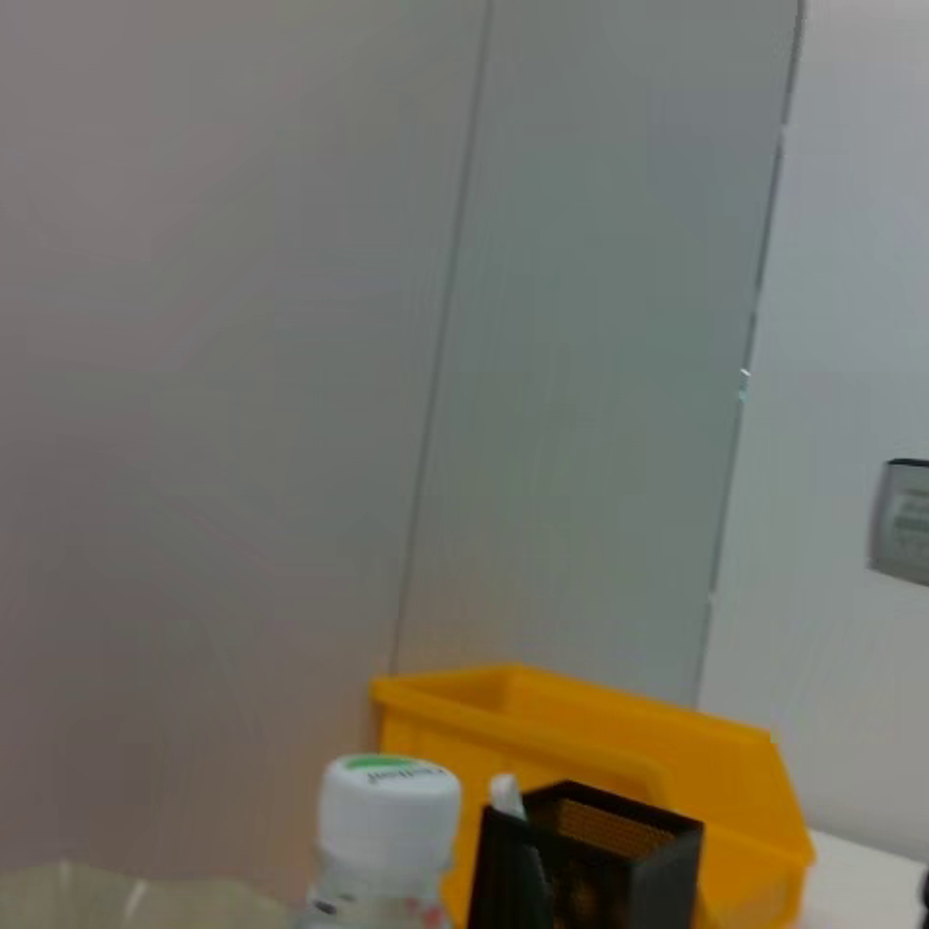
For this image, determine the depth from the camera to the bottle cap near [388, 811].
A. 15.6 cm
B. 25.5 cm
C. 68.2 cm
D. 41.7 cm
B.

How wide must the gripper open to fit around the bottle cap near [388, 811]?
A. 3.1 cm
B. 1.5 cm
A.

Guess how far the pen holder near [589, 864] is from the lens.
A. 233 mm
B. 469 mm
B.

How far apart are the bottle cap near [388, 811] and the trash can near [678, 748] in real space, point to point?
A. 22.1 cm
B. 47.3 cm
B.

